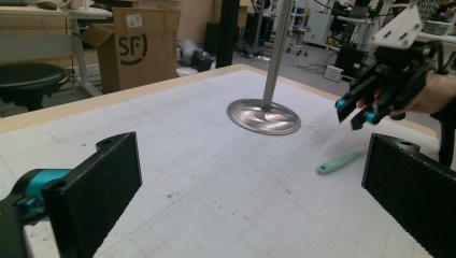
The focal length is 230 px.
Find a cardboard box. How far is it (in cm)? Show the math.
Pixel: (134, 44)
Opposite edges: (97, 53), (176, 36)
Size in the image = sqrt((176 - 97)**2 + (53 - 36)**2) = 81 px
True size ~ 57.6 cm
Depth = focal length * true size / size in the image = 230 * 57.6 / 81 = 163.6 cm
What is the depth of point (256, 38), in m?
3.57
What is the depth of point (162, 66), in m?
1.83
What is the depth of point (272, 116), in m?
0.47
